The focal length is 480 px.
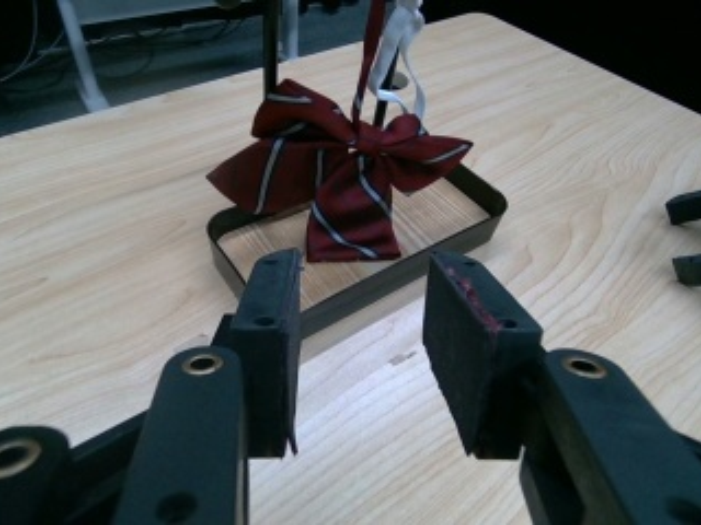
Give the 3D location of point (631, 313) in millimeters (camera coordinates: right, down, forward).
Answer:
(188, 35, 331)

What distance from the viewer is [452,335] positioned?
3.61 inches

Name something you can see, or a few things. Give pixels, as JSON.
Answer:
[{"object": "bow tie", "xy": [336, 165]}, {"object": "tray", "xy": [472, 224]}]

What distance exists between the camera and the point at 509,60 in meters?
0.574

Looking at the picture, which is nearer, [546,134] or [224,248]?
[224,248]

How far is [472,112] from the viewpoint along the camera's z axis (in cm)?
48.5

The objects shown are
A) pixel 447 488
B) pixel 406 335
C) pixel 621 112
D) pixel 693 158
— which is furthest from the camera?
pixel 621 112

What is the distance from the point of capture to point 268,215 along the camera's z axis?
0.340 metres

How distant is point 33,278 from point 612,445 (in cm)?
33.3

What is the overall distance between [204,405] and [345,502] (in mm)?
197

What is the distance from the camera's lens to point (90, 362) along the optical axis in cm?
26.0

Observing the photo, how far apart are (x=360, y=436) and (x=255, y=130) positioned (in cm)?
18.0

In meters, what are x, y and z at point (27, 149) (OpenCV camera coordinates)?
(-0.268, -0.094, 0.374)

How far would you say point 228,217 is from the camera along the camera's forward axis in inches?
12.43

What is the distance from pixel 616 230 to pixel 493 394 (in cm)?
36.3

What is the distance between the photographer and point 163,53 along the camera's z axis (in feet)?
5.934

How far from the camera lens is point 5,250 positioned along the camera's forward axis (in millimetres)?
304

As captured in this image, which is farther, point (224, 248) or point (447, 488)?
point (224, 248)
